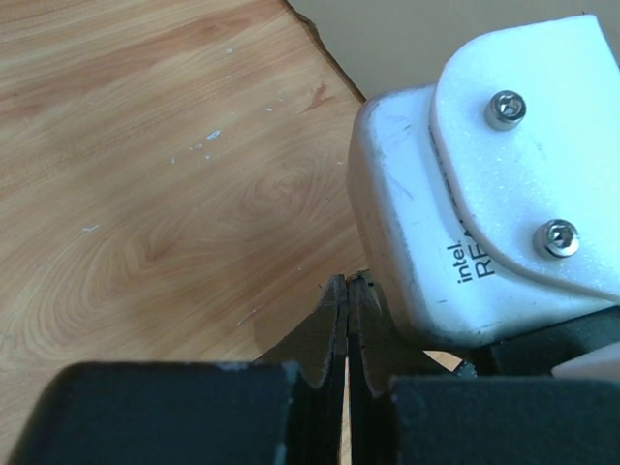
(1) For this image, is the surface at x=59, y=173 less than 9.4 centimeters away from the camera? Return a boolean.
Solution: false
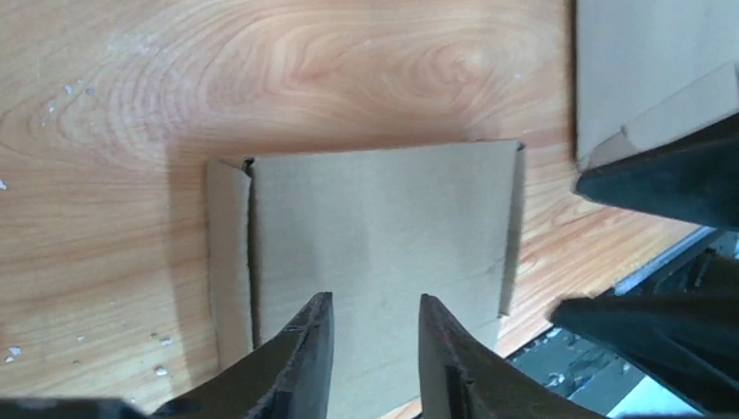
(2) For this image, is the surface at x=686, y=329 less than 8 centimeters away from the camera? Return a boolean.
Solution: false
